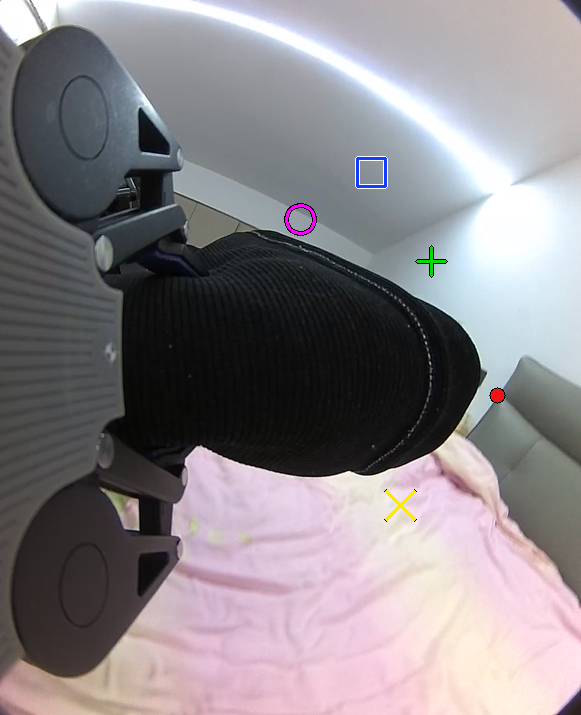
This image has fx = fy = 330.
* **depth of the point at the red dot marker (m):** 1.22
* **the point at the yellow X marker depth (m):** 0.59
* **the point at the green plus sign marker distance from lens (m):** 2.17
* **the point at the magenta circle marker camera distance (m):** 2.91
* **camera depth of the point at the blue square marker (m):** 2.15
